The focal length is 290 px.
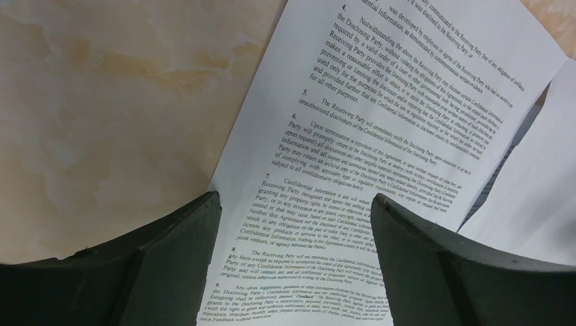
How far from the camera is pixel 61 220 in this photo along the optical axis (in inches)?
4.98

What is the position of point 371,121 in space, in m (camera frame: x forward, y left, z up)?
(0.169, -0.045, 0.024)

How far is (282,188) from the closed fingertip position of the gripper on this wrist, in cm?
1.7

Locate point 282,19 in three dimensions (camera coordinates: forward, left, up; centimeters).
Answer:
(12.8, 0.4, 6.3)

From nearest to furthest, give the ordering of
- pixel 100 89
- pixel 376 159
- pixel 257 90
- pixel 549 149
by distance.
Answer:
pixel 100 89
pixel 257 90
pixel 376 159
pixel 549 149

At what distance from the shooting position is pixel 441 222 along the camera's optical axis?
238 millimetres

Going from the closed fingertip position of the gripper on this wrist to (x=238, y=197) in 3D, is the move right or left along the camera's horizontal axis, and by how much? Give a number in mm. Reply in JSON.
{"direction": "left", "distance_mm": 29}

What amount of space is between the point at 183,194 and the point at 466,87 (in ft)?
0.599

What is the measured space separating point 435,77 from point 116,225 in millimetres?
190

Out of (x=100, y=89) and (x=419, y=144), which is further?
(x=419, y=144)

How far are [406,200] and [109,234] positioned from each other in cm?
18.3

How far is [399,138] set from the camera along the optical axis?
183mm

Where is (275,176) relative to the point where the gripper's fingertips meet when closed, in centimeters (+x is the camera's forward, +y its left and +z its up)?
(1.0, 1.0, 1.2)

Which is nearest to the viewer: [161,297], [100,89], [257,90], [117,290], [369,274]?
[117,290]

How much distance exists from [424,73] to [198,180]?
0.458 feet

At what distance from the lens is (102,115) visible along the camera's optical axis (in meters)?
0.117

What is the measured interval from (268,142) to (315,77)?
0.040 m

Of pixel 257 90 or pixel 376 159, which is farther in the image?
pixel 376 159

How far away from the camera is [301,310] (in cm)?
21.5

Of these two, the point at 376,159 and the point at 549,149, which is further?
the point at 549,149

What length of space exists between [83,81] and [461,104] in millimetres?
207

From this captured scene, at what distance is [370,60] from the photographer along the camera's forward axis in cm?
15.3

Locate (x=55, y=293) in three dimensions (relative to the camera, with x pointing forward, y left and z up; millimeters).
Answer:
(50, 41, -22)

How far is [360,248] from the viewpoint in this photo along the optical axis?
0.212m

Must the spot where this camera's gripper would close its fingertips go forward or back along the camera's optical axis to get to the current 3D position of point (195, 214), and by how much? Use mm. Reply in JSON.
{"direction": "back", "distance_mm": 35}

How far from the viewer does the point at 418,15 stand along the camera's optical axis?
0.501 feet

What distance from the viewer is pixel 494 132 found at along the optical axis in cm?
21.7
